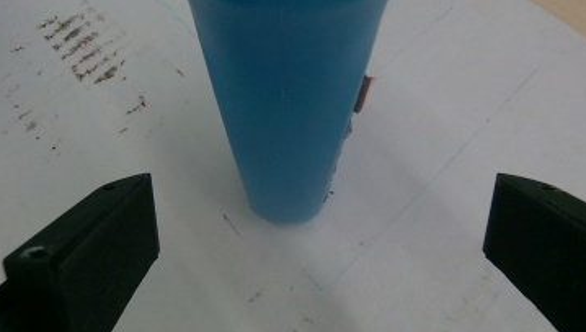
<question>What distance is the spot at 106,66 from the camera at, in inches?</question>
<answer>9.1 in</answer>
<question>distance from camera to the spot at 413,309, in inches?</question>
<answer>7.1 in</answer>
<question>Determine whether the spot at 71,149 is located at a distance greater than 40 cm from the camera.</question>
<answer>no</answer>
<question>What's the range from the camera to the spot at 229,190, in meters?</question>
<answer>0.202 m</answer>
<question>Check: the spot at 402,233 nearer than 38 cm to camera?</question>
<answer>yes</answer>
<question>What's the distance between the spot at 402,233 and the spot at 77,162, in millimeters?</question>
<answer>191 mm</answer>
